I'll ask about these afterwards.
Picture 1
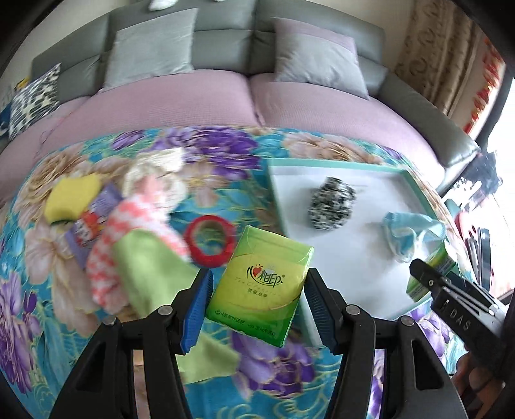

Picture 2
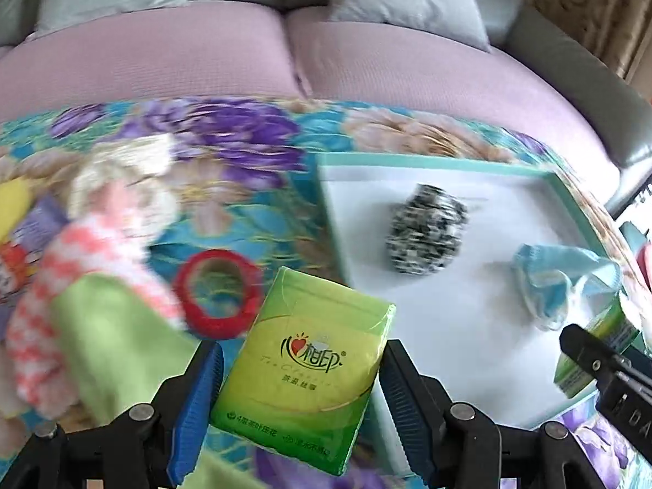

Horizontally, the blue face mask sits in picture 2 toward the right.
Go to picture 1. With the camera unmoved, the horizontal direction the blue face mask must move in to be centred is left.
